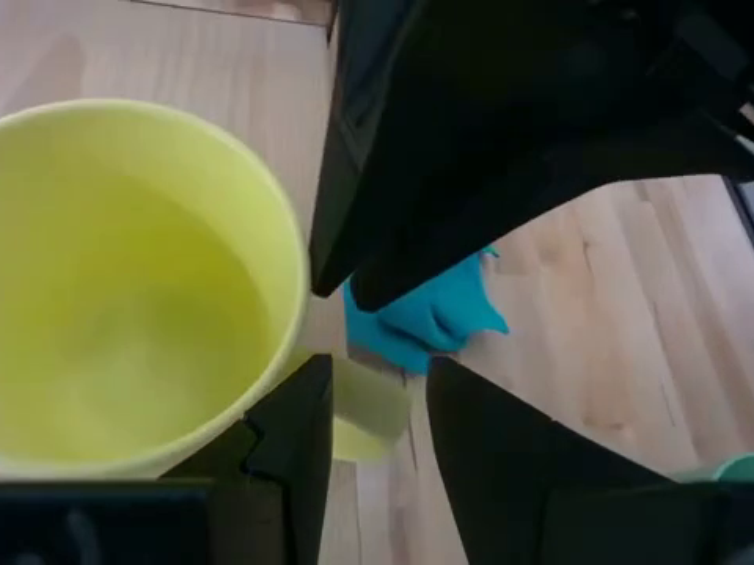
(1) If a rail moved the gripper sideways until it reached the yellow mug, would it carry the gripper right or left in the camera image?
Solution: left
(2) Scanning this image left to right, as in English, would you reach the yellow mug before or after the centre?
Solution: before
